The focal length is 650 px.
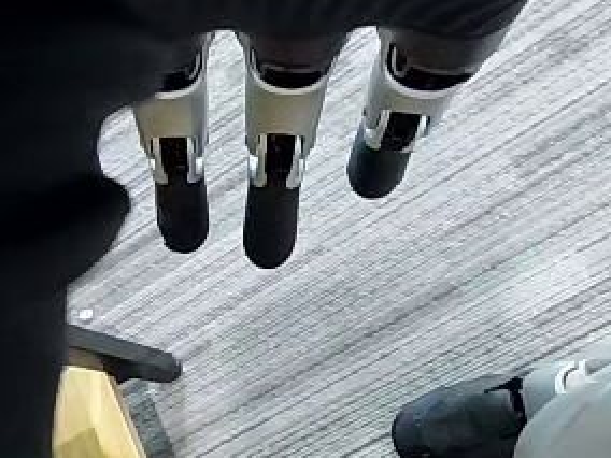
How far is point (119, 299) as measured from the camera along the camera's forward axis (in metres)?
0.622

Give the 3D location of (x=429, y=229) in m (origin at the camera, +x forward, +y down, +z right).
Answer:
(0.563, 0.001, 0.101)

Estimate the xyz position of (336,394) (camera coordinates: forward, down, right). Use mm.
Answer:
(542, 140, 25)

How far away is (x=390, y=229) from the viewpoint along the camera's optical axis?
1.876 ft

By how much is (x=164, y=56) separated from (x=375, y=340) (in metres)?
0.503

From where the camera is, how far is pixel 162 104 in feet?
0.408

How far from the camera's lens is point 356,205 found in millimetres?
585

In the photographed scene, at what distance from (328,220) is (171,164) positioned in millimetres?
446

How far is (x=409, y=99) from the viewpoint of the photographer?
141mm

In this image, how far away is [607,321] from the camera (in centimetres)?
50.8

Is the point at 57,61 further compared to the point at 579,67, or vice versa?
the point at 579,67

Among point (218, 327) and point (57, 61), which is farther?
point (218, 327)

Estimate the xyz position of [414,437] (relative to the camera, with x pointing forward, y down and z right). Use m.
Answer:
(0.504, 0.162, 0.083)

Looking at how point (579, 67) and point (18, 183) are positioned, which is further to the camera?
point (579, 67)

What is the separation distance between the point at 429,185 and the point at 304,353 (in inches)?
7.01

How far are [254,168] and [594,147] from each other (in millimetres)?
448

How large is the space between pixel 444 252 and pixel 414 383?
4.36 inches

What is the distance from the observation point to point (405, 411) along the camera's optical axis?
517 millimetres

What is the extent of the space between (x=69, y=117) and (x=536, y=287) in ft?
1.706

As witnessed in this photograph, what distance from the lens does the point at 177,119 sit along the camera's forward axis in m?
0.132

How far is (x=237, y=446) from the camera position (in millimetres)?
550
